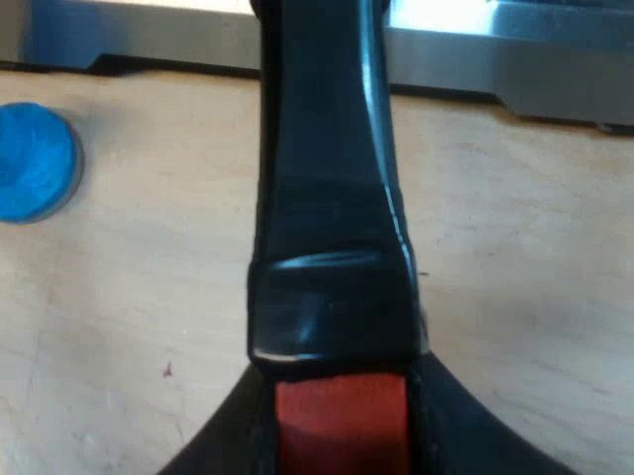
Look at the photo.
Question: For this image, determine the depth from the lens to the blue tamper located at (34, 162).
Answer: About 23.8 cm.

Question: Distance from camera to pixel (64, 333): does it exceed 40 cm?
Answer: Nope.

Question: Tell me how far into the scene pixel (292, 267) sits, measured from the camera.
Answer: That's 8.8 cm.

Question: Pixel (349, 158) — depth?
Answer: Looks like 9.2 cm.

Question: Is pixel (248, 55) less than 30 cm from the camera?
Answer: Yep.

